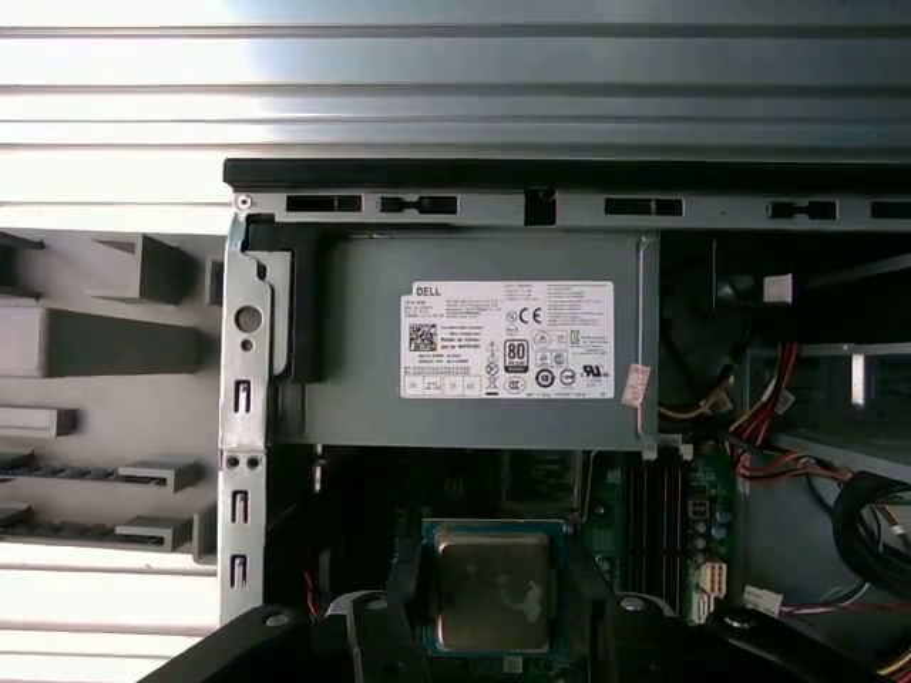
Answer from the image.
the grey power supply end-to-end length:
12.0 cm
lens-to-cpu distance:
14.7 cm
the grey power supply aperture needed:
7.8 cm
